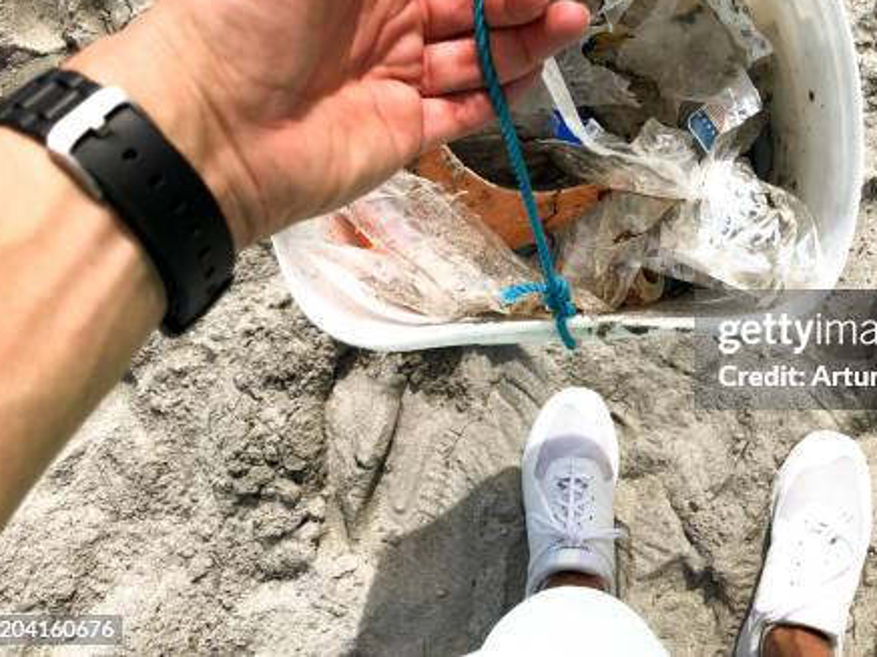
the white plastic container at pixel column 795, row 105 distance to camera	83.3 centimeters
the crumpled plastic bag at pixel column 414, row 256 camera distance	81.6 centimeters
